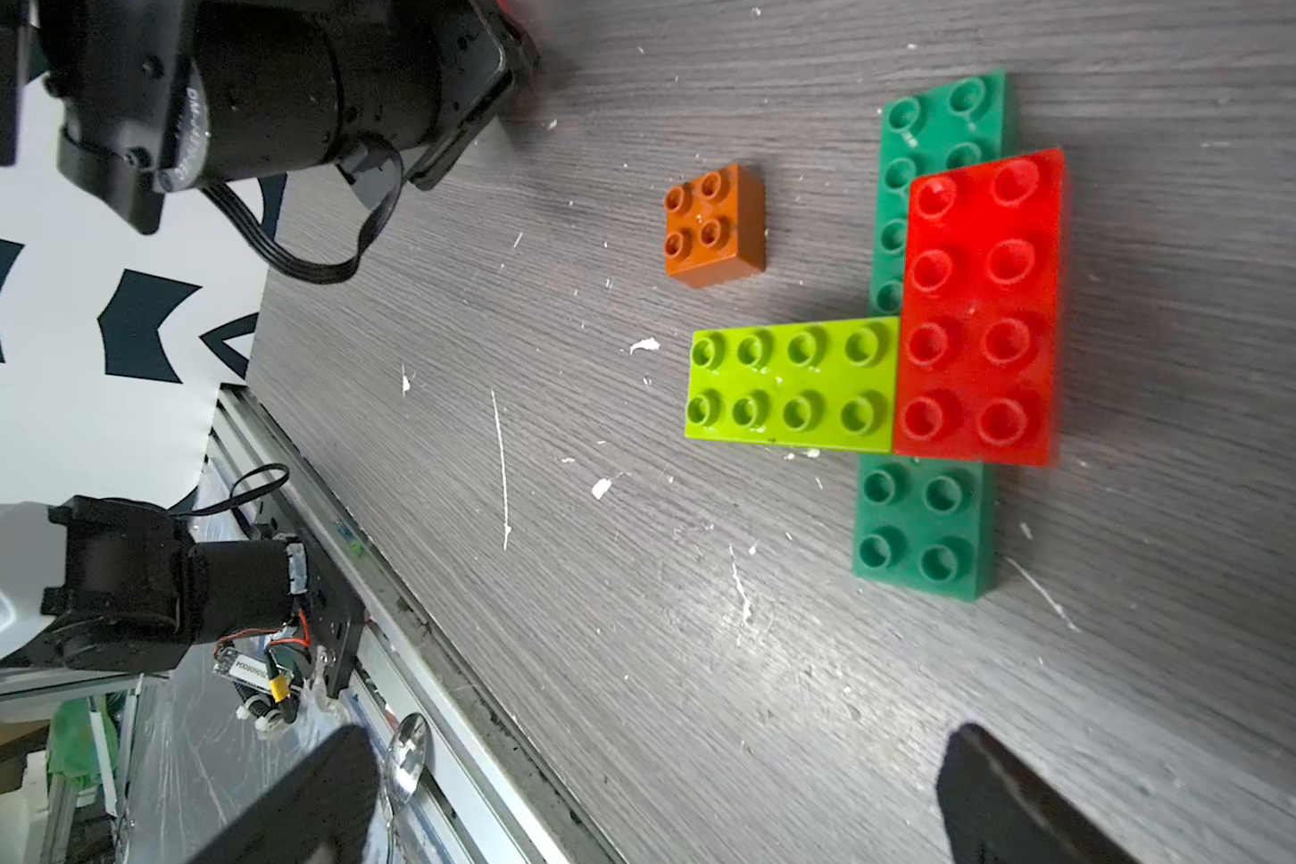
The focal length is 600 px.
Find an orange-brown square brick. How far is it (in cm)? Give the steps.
Location: (714, 210)
Edges: (667, 226), (764, 224)
Apparent size = √((764 − 667)² + (226 − 224)²) = 97 px
Physical size ≈ 3.6 cm
Distance = focal length × physical size / apparent size = 600 × 3.6 / 97 = 22.3 cm
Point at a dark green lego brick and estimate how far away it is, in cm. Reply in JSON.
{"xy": [923, 503], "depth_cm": 15.6}
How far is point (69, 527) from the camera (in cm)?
33.3
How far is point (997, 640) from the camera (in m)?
0.160
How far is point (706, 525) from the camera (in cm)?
22.7
